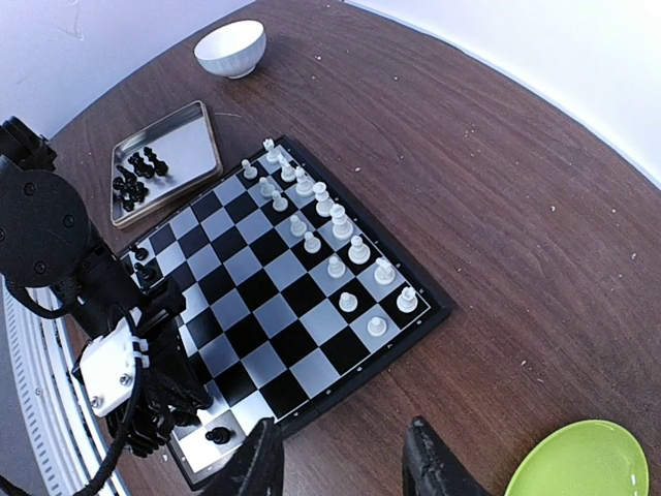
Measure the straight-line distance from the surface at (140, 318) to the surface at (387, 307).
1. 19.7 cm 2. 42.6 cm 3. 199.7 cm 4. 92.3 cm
1
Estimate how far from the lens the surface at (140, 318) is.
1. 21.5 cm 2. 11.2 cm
1
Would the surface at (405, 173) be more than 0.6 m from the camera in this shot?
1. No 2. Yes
1
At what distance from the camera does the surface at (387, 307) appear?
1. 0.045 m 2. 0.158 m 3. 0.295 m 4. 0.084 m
3
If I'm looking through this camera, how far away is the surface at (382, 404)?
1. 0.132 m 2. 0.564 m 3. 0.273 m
3
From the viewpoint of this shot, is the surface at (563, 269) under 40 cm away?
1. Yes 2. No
1
